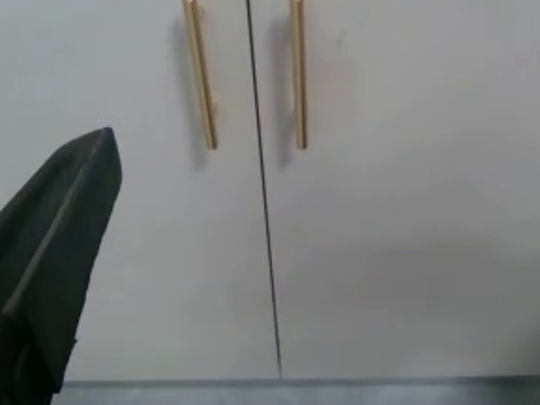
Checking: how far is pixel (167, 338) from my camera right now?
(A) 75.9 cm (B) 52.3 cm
A

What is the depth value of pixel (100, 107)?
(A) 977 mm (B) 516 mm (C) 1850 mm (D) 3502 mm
B

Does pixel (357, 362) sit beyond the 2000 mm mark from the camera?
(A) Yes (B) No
B

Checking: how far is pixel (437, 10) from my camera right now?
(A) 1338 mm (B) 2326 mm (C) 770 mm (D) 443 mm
D

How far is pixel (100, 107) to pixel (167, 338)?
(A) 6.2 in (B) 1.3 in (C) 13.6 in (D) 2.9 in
C

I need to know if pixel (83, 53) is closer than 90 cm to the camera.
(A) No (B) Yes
B

